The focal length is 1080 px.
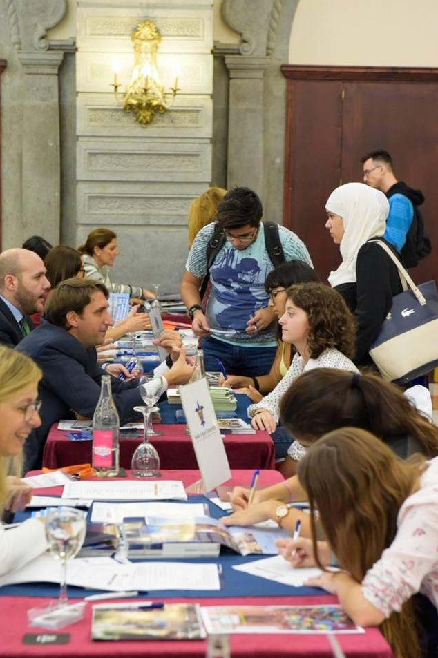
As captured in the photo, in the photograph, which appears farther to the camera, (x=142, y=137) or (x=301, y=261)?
(x=142, y=137)

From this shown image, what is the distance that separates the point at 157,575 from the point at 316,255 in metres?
6.87

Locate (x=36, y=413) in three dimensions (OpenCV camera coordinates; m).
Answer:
(-0.43, 0.20, 2.56)

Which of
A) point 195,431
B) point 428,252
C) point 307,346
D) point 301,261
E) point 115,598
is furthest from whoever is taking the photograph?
point 428,252

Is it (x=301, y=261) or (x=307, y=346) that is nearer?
(x=307, y=346)

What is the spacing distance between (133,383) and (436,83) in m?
5.37

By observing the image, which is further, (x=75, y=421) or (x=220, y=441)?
(x=75, y=421)

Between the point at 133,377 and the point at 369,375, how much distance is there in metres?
2.15

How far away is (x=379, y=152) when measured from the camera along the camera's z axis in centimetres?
783

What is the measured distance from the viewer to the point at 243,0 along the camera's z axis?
8.62 m

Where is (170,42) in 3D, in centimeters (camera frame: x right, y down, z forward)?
(-36, -214, 807)

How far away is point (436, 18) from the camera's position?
8754 mm

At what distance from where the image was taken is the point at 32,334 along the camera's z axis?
13.3ft

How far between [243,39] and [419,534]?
7039 millimetres

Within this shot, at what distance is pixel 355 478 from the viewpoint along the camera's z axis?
2135 mm

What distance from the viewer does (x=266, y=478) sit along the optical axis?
320cm

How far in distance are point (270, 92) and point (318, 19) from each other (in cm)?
69

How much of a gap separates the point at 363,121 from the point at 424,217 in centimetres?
95

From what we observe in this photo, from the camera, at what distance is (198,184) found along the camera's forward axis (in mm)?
8204

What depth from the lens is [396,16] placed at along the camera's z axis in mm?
8736

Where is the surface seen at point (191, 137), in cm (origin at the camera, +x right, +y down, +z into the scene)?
(-21, -144, 816)

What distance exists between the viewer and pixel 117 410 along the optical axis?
386 cm

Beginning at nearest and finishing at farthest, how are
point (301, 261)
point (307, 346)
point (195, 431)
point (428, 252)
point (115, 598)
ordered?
point (115, 598)
point (195, 431)
point (307, 346)
point (301, 261)
point (428, 252)
